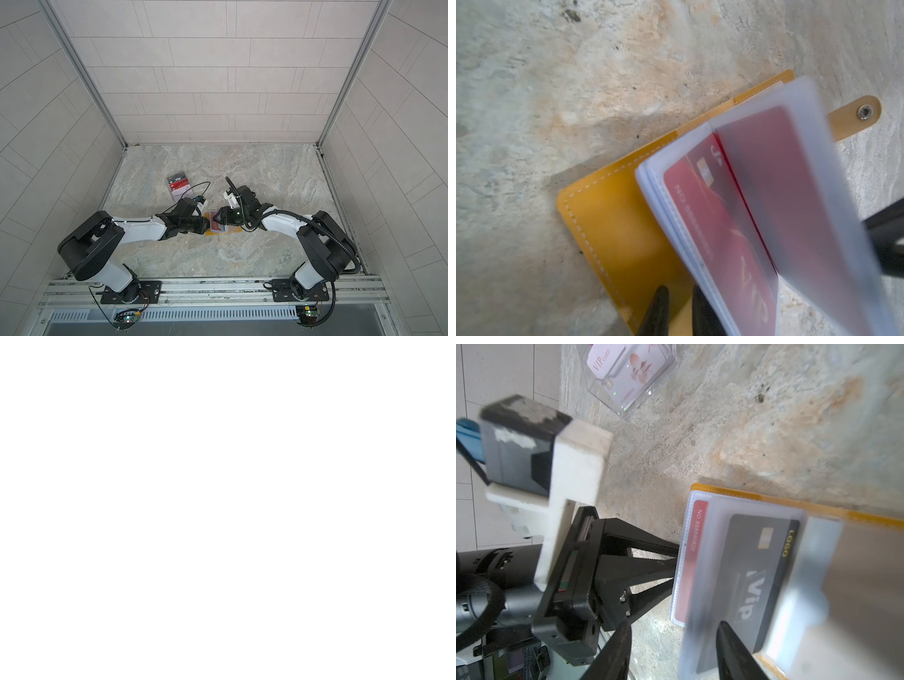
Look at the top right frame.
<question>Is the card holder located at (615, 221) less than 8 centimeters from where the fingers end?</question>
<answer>Yes</answer>
